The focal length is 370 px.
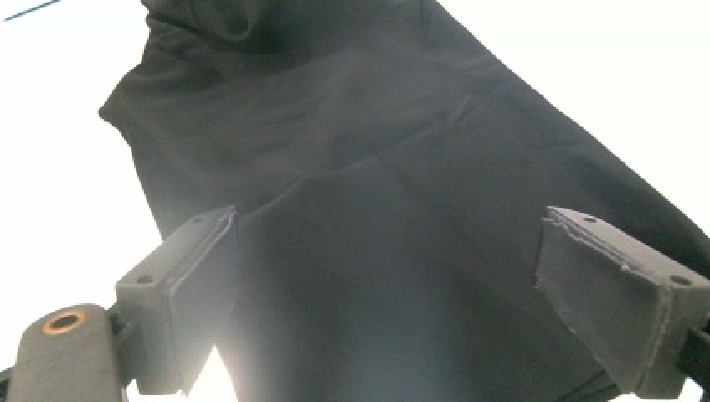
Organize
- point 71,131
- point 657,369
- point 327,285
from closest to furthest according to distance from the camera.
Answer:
point 657,369, point 327,285, point 71,131

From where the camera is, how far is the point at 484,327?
0.371 ft

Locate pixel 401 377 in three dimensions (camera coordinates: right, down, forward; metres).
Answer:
(0.014, 0.052, 0.106)

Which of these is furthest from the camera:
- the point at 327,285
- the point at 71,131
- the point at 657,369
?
the point at 71,131

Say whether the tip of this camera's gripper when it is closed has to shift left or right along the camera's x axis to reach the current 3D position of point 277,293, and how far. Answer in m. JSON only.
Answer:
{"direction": "left", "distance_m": 0.037}

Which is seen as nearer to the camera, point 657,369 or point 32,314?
point 657,369

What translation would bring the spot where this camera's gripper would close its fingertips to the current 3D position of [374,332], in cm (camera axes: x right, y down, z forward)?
(-0.2, 3.6, 0.5)

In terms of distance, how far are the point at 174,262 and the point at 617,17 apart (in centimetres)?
28.3

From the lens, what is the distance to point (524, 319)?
4.48 inches

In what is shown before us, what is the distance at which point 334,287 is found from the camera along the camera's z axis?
130 millimetres

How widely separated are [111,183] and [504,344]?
0.19 meters

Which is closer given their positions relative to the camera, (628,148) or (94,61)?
(628,148)

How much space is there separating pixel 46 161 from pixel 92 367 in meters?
0.21

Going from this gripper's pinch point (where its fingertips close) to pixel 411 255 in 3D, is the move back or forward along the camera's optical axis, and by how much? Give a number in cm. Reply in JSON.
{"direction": "forward", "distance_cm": 2.6}

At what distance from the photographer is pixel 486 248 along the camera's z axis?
137 millimetres

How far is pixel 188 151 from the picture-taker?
18.9 centimetres

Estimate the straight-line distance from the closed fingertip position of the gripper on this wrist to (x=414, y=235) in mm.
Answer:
38

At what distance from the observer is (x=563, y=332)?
11.0 cm

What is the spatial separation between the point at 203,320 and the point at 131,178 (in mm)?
146

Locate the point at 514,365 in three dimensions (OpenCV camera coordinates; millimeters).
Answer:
(48, 49, 107)

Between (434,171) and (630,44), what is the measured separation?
0.15 metres

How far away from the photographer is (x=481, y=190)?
16.0cm

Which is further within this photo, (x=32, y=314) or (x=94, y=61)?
(x=94, y=61)

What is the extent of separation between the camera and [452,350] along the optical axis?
0.11m

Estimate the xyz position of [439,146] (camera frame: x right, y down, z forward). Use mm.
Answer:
(41, -26, 174)

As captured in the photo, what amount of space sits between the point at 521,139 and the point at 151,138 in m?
0.19

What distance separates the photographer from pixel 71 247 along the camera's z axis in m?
0.16
